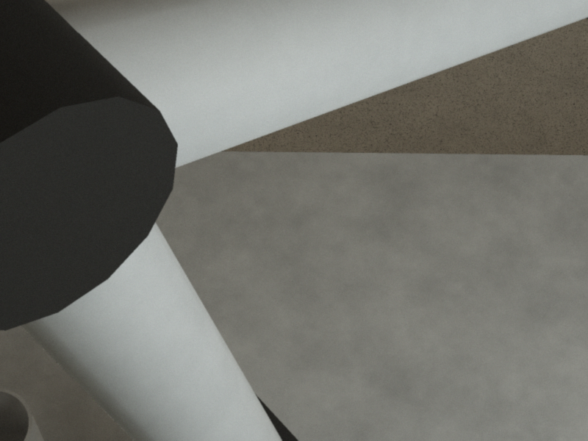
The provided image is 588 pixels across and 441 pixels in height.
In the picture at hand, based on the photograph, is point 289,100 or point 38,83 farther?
point 289,100

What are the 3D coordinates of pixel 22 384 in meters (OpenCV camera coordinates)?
(-0.265, 0.160, 1.067)

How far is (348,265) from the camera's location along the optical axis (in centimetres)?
114.7

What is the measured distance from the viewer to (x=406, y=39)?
53.4 centimetres

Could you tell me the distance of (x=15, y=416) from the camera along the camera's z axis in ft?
3.285

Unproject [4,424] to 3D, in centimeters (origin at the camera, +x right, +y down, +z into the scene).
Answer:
(-26.8, 18.9, 101.6)

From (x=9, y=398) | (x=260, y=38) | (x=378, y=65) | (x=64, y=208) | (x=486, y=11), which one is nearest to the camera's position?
(x=64, y=208)

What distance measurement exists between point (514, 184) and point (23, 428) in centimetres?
57.9

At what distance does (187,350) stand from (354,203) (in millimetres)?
650

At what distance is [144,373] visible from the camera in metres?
0.541

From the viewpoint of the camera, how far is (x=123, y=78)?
1.275 feet

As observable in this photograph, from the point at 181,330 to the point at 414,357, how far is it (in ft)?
1.879

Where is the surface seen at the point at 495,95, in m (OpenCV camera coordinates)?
(0.384, -0.238, 2.093)

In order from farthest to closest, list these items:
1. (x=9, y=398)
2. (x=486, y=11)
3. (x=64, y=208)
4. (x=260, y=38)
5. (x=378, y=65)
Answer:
1. (x=9, y=398)
2. (x=486, y=11)
3. (x=378, y=65)
4. (x=260, y=38)
5. (x=64, y=208)

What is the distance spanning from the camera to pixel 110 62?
16.02 inches

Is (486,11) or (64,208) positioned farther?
(486,11)

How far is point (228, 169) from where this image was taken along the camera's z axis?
1.222 metres

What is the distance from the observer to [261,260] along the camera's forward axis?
1.151 metres

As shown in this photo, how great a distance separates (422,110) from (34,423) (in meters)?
1.272

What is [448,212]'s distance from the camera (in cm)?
118.7

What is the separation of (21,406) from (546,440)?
0.485 metres

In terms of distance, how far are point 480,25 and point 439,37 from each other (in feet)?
0.123

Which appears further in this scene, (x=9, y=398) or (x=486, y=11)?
(x=9, y=398)
